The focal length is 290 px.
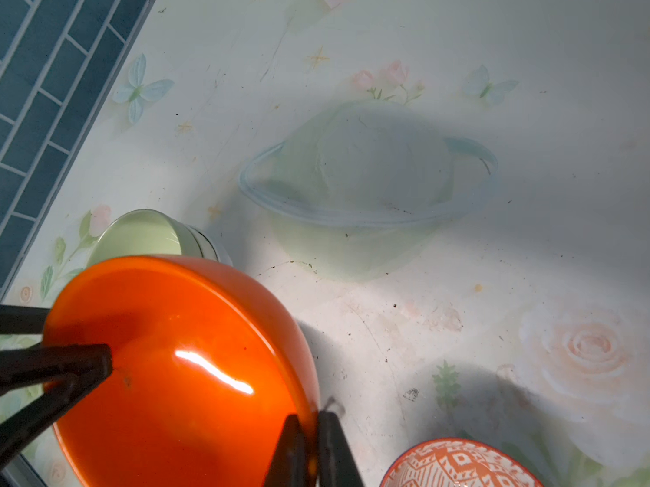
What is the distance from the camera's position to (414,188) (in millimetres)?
307

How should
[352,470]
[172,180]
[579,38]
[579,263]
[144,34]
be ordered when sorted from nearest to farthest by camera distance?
[352,470], [579,263], [579,38], [172,180], [144,34]

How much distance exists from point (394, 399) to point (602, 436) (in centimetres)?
14.9

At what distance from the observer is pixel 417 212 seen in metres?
0.301

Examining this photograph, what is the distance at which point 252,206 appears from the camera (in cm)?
34.5

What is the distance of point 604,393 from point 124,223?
16.04 inches

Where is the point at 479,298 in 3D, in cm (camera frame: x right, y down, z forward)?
(13.6, 4.6, 27.0)

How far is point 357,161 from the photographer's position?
0.328m

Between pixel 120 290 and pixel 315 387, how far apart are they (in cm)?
7.9

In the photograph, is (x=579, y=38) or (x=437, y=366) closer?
(x=437, y=366)

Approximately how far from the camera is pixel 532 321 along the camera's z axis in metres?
0.258

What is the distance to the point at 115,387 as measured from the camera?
115 millimetres

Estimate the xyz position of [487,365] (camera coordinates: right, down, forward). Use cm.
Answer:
(13.7, 9.7, 25.6)

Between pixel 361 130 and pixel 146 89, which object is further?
pixel 146 89

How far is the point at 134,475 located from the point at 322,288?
211mm

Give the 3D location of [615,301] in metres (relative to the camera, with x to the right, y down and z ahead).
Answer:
(0.230, 0.043, 0.250)

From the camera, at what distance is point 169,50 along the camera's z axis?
44.6 cm

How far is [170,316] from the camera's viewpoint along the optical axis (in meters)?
0.117

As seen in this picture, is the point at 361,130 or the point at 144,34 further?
the point at 144,34

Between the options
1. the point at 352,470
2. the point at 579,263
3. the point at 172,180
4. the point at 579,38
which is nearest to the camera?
the point at 352,470

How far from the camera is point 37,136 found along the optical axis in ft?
1.453

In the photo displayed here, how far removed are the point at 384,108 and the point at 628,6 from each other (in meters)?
0.230

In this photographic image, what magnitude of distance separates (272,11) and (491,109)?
31.3cm
